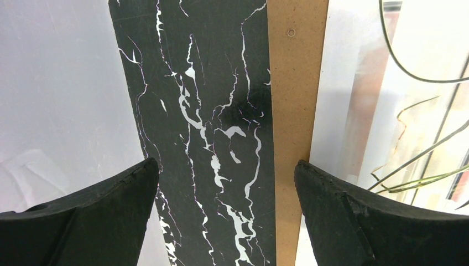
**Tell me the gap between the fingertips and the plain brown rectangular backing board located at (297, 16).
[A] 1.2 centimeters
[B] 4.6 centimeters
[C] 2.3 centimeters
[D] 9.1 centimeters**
[D] 9.1 centimeters

